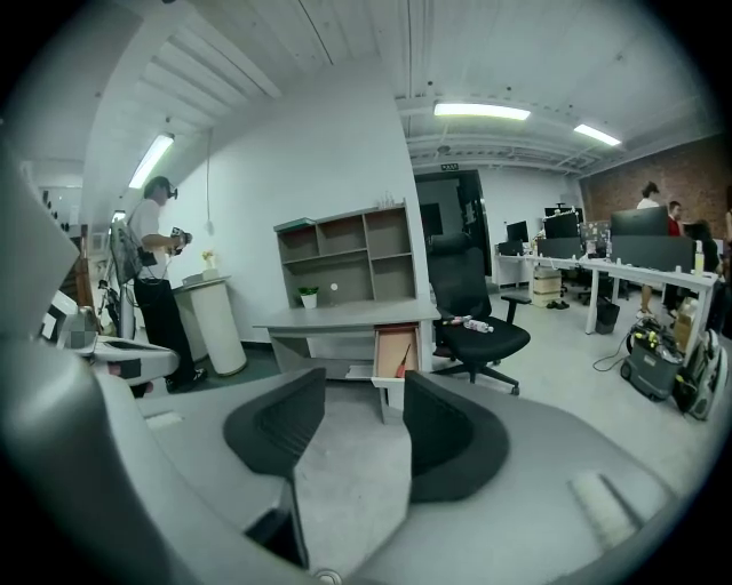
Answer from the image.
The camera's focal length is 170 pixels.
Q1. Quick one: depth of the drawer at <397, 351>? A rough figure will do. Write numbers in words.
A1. eighty centimetres

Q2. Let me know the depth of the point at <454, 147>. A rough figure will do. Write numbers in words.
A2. two hundred forty-five centimetres

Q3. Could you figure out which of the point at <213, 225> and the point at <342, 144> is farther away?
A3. the point at <213, 225>

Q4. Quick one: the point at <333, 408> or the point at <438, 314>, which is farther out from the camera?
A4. the point at <333, 408>

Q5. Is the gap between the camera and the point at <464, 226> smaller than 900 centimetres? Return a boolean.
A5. true

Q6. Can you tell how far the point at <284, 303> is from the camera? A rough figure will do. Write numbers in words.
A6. one hundred forty-four centimetres

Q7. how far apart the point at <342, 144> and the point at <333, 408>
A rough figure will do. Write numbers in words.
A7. two hundred five centimetres

